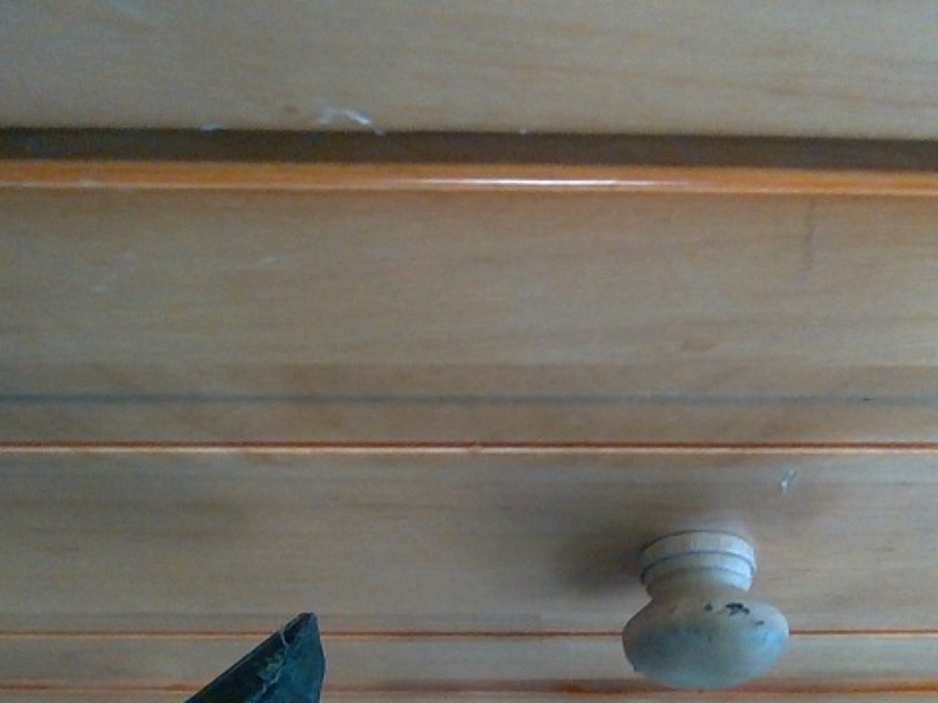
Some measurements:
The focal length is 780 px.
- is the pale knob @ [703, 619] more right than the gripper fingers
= yes
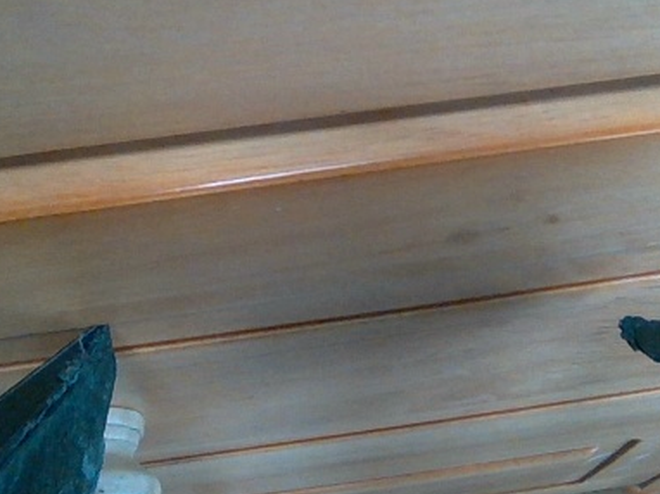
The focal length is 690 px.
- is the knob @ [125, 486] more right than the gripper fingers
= no
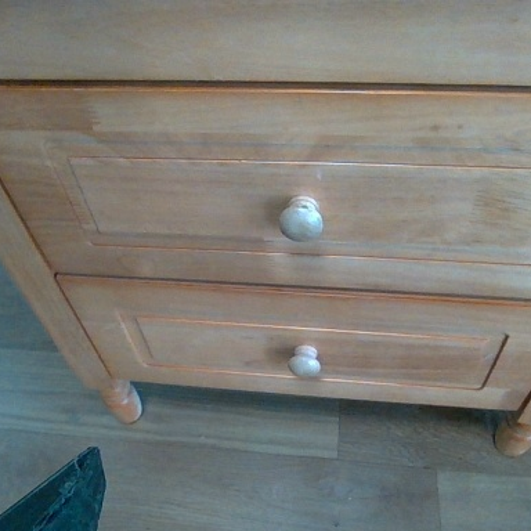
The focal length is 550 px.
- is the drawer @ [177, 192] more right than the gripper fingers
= no
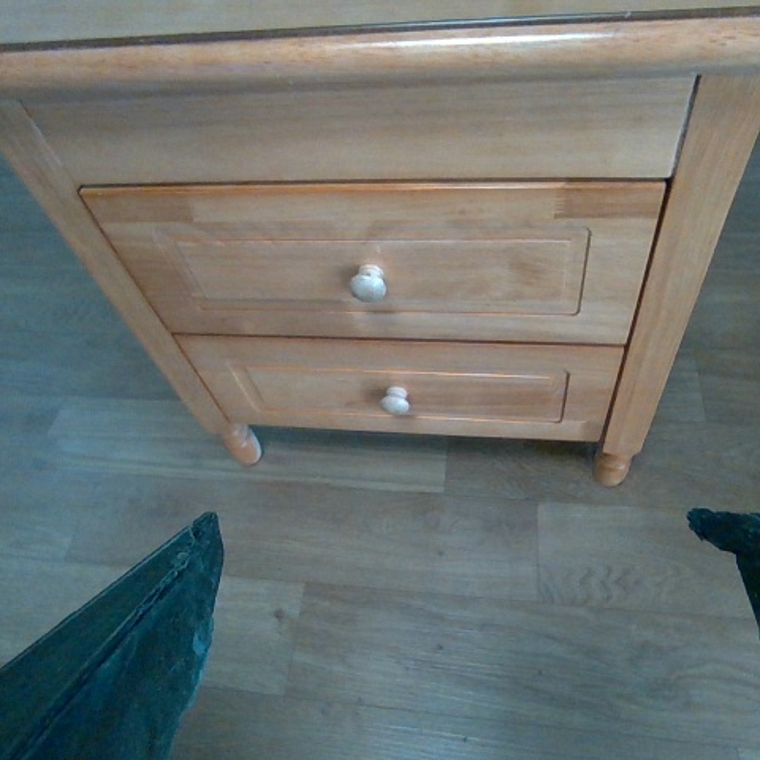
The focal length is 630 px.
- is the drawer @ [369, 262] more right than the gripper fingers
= no
